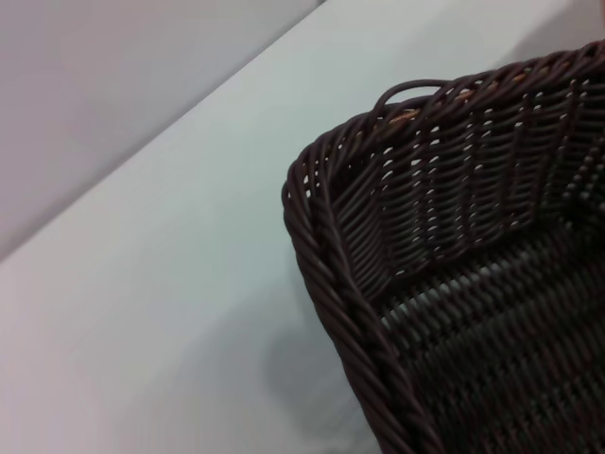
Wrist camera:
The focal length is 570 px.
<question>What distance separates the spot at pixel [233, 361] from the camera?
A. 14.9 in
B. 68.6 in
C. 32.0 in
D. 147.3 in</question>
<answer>A.</answer>
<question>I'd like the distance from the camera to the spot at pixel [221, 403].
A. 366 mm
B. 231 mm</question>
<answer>A.</answer>
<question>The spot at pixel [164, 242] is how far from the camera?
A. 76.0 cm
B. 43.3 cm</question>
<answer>B.</answer>
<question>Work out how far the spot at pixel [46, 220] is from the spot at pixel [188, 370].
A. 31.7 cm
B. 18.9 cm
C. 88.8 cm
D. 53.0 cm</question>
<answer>B.</answer>
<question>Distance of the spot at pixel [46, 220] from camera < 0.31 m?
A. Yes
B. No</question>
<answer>B.</answer>
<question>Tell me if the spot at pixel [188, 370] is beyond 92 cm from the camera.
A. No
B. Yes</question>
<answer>A.</answer>
